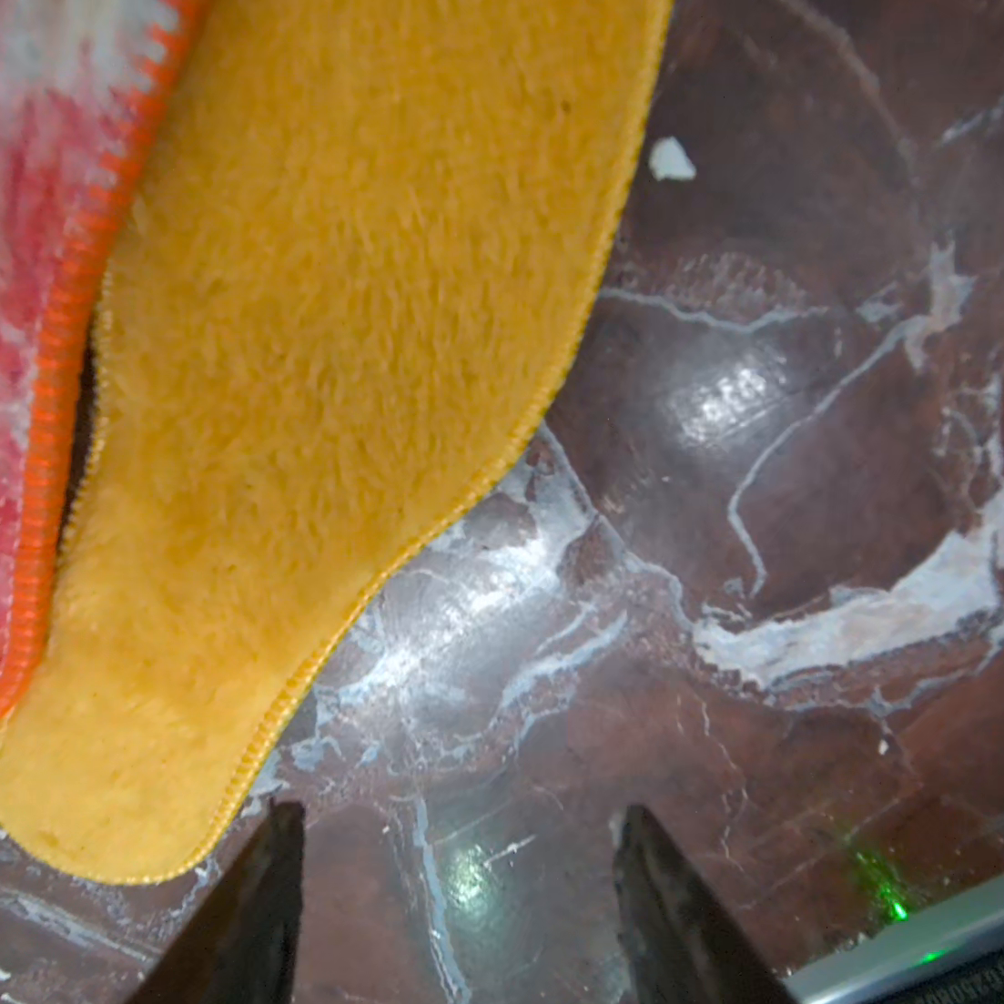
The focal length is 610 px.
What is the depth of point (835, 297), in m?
0.104
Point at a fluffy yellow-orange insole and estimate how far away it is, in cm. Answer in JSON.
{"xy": [360, 255], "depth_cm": 9.9}
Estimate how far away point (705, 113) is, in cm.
9.5
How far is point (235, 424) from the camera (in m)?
0.110
